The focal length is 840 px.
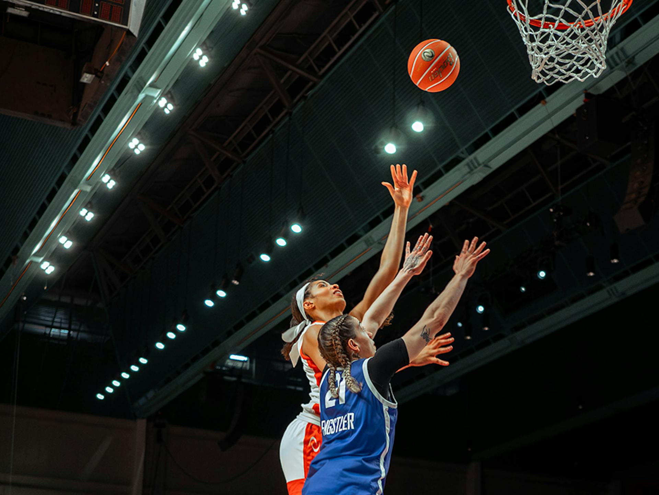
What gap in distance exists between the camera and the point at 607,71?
36.8 ft

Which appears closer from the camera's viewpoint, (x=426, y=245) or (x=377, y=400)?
(x=377, y=400)

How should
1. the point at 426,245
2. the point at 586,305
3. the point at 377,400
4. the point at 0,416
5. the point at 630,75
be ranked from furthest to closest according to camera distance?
the point at 0,416, the point at 586,305, the point at 630,75, the point at 426,245, the point at 377,400

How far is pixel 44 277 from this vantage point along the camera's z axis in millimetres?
16078

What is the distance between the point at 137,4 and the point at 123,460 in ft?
53.5

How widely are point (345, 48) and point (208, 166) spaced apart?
4.09 metres

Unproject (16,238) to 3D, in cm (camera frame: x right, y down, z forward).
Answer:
(-549, -15, 1473)

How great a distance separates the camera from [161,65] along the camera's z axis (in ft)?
35.3

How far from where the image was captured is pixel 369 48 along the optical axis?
12.7 metres

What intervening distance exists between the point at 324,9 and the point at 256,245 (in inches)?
174

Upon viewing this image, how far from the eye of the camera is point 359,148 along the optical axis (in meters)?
13.5

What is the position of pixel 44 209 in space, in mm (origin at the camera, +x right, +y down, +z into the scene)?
(-4749, -628, 13969)

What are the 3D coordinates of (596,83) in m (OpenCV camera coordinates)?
(3.61, -2.22, 11.37)

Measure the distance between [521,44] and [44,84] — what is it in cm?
688

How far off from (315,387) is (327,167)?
9157mm

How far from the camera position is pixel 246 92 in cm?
1591

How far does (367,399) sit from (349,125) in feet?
32.2

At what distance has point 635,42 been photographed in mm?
10773

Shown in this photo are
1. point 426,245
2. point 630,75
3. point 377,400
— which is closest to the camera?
point 377,400

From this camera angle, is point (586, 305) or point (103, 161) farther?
point (586, 305)

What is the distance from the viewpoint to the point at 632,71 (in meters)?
12.2

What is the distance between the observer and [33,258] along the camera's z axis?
1513 cm

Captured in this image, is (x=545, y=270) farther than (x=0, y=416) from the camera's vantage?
No
